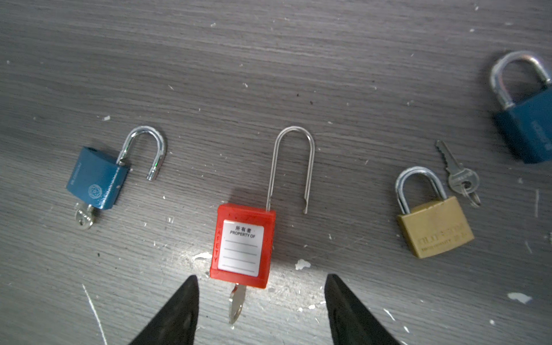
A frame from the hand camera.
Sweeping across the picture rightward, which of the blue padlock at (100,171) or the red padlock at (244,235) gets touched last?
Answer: the red padlock
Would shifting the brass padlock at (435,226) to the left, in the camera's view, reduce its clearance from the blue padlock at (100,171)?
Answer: yes
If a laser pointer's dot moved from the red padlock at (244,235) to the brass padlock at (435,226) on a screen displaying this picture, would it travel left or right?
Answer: right
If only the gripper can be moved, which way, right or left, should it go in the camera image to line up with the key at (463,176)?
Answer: right
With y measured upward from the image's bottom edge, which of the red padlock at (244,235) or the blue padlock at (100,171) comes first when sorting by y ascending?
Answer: the red padlock
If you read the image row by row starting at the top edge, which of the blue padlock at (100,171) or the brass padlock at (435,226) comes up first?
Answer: the blue padlock
